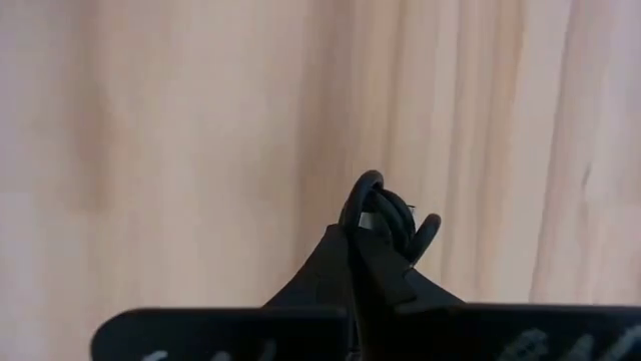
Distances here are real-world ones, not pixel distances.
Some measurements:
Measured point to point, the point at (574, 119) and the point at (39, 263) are 331 millimeters apart.
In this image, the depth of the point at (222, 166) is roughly 190 millimeters.
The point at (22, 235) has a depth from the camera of 199 millimeters.
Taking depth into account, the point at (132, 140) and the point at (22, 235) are 94 millimeters apart.
